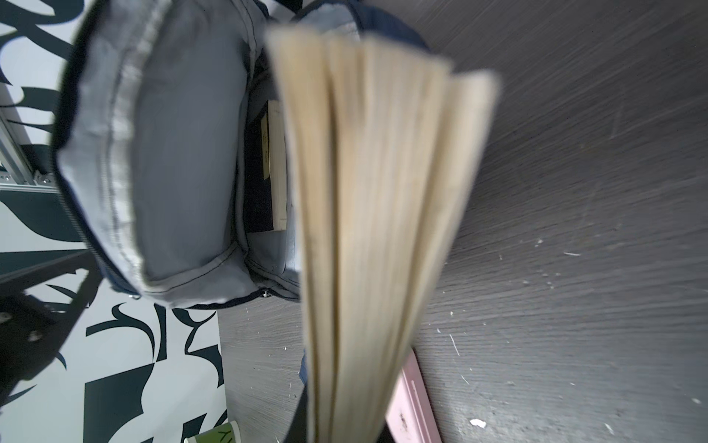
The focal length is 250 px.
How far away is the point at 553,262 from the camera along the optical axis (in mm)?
169

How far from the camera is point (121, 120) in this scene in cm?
13.1

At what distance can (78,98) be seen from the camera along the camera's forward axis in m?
0.126

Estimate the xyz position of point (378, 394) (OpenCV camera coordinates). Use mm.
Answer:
(10, 45, 71)

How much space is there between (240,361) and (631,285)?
738mm

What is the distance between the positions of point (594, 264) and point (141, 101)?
282mm

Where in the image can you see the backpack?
[183, 153]

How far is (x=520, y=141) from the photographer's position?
0.183m

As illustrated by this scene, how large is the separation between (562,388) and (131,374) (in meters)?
0.900

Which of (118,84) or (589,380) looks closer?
(118,84)

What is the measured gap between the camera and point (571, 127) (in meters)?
0.162

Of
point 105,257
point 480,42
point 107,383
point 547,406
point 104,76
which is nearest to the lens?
point 104,76

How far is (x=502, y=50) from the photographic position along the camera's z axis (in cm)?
19.3

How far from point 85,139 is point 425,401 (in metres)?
0.308

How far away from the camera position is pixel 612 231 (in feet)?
0.486

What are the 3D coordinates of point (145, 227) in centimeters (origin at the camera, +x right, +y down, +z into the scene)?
(-12.3, 0.3, 15.2)

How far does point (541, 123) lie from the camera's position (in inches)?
6.85
